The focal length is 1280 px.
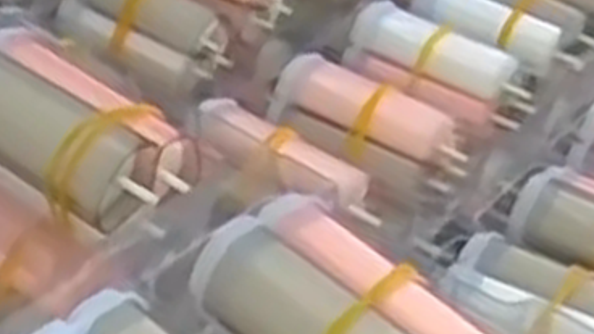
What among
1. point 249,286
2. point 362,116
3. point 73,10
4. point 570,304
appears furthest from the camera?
point 73,10

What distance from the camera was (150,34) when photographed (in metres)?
0.465

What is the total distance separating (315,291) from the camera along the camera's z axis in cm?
25.8

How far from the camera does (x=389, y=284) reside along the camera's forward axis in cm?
25.8

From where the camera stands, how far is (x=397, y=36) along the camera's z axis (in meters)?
0.481

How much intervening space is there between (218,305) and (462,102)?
223mm

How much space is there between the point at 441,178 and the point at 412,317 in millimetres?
181

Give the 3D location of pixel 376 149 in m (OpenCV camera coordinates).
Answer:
(0.026, -0.006, 0.429)

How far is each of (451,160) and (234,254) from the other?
0.591 feet

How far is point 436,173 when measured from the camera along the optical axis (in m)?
0.431

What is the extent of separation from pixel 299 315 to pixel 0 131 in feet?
0.295

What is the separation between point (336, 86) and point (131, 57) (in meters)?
0.077

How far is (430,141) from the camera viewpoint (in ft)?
1.413

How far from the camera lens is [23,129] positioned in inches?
11.61

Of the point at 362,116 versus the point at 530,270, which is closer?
the point at 530,270

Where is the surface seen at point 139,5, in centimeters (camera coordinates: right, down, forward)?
(-5.8, -6.0, 46.9)

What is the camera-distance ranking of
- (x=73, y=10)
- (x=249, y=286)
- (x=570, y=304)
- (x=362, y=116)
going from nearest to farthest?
(x=249, y=286) → (x=570, y=304) → (x=362, y=116) → (x=73, y=10)

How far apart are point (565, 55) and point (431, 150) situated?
0.097 metres

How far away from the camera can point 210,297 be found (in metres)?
0.266

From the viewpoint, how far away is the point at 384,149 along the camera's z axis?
0.429 meters

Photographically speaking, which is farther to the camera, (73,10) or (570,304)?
(73,10)

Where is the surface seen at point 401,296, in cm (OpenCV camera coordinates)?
(2.0, 2.5, 25.6)
